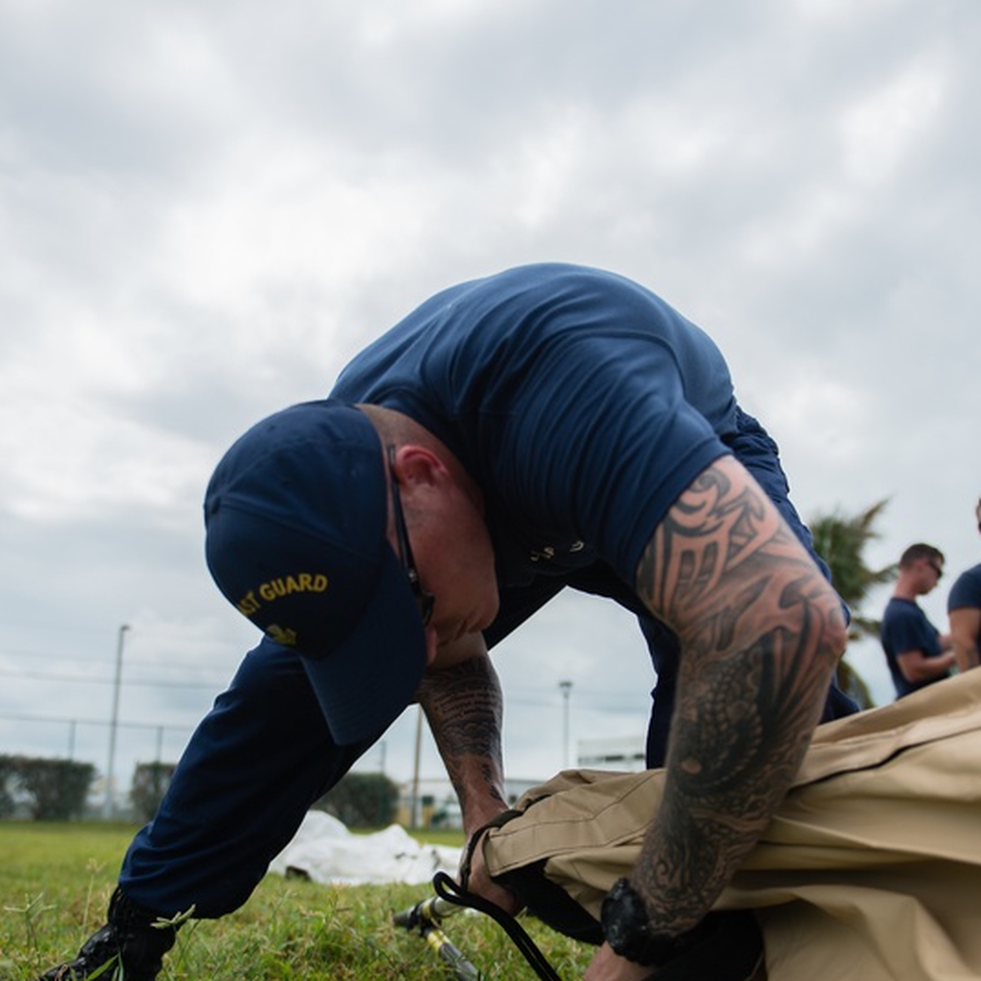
closer one (the black cord at pixel <530, 958>, the navy blue baseball cap):
the navy blue baseball cap
closer one (the white tarp on grass at pixel <360, 855>, the sunglasses at pixel <404, 543>):
the sunglasses
the navy blue baseball cap - width:
14.4 centimetres
the sunglasses at pixel <404, 543> maximum length:
16.6 centimetres
